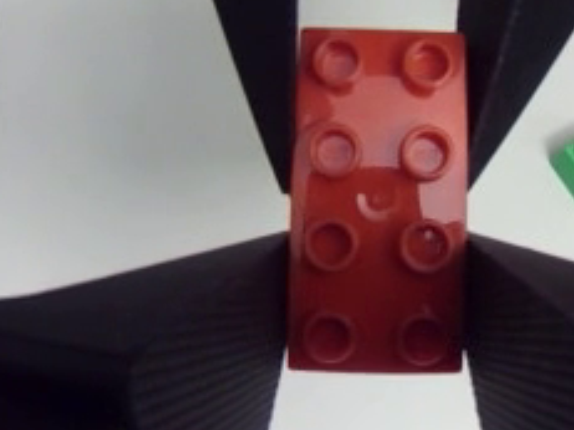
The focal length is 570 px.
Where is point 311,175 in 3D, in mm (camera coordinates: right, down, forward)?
(4, -7, 98)

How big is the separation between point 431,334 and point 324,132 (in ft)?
0.13

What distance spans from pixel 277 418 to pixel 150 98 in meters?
0.17

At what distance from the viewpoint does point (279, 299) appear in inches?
3.71

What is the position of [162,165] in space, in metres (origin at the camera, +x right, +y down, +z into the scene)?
(-0.061, -0.022, 0.271)

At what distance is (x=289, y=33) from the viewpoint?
0.09 m

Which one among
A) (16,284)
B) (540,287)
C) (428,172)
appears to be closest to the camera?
(540,287)

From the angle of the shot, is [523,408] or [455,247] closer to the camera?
[523,408]

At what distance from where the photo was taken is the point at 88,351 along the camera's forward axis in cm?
4.3

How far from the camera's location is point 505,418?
0.226 ft

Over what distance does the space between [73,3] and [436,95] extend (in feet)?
0.90

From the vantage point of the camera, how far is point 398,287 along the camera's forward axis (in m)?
0.10

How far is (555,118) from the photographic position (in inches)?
11.52

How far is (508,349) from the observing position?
0.07 m

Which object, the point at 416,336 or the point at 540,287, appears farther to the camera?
the point at 416,336

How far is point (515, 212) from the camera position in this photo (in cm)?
27.1

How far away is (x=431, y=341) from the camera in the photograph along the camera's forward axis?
0.308ft

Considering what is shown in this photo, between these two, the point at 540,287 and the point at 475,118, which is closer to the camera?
the point at 540,287

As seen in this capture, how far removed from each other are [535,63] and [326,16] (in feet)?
0.78

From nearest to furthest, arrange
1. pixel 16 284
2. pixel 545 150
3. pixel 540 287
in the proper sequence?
pixel 540 287, pixel 16 284, pixel 545 150

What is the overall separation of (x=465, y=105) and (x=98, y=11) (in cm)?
26.3

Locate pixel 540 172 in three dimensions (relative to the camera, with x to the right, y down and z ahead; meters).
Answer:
(0.134, -0.019, 0.280)
